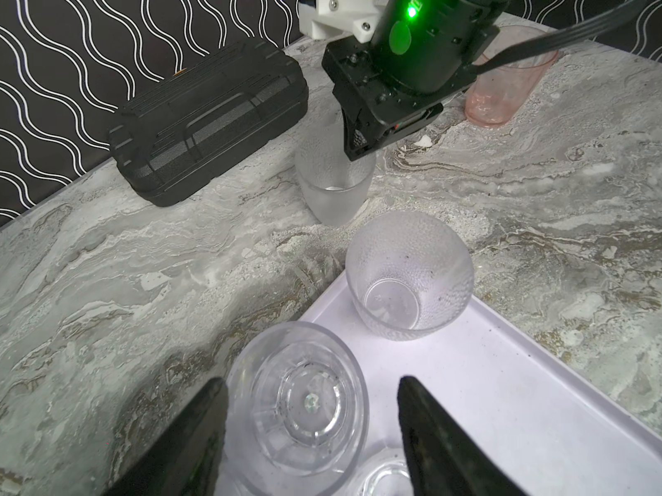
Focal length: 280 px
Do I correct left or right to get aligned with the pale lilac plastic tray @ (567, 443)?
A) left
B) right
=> B) right
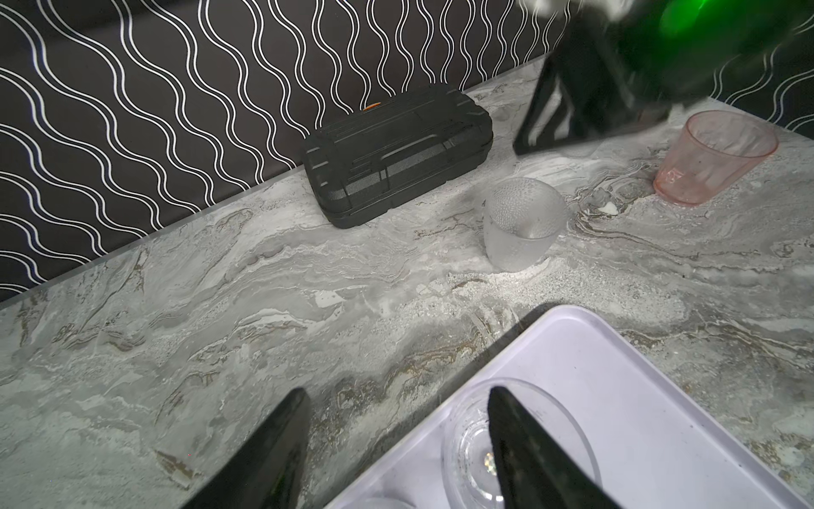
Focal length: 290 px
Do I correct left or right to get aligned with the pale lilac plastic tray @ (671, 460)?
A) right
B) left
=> A) right
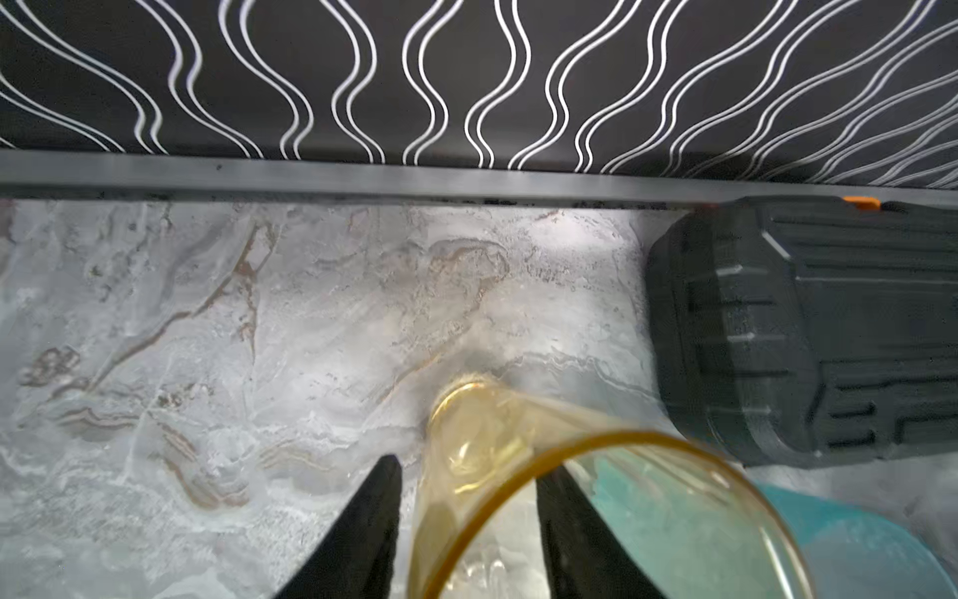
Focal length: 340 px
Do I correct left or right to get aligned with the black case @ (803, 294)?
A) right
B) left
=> A) right
